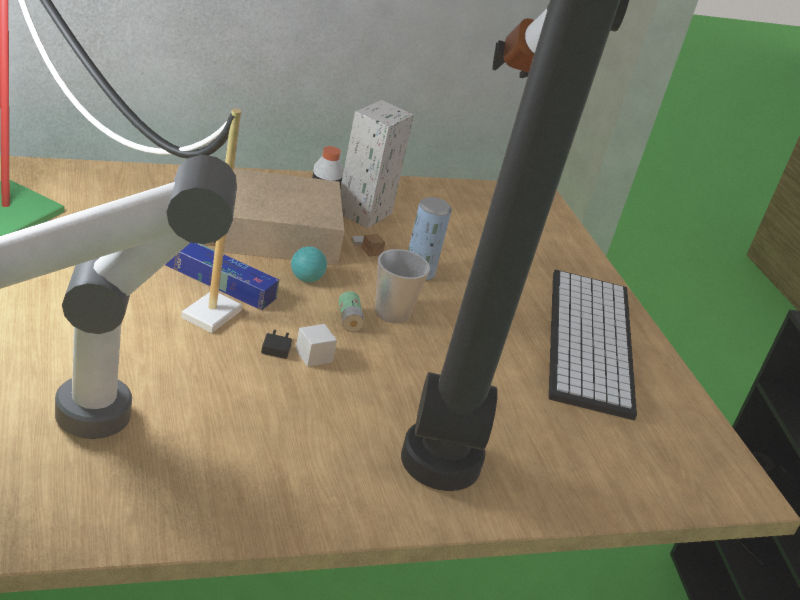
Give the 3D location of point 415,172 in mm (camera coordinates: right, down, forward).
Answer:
(32, -267, 2223)

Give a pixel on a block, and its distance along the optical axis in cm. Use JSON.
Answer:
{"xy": [373, 244], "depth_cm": 177.4}

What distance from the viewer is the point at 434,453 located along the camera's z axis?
1351 millimetres

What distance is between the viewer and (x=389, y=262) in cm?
164.4

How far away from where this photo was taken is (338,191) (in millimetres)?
1808

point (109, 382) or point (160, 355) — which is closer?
point (109, 382)

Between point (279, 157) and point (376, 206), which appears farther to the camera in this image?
point (279, 157)

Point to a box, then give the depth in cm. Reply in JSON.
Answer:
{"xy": [374, 162], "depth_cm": 179.7}

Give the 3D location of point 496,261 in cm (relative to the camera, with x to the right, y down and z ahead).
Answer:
(10.5, -4.2, 116.1)

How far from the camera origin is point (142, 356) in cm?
145.6

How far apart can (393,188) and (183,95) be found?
1.474 feet

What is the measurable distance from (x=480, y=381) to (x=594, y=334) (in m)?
0.475

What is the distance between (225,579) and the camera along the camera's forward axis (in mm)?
2367

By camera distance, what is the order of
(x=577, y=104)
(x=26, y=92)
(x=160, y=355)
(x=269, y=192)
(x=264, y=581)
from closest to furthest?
(x=577, y=104)
(x=160, y=355)
(x=269, y=192)
(x=26, y=92)
(x=264, y=581)

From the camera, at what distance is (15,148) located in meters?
1.965

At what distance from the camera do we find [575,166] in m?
2.988

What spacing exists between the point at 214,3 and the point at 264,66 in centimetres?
15.3

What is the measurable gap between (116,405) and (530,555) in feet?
5.063

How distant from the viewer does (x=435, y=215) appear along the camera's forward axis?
66.18 inches
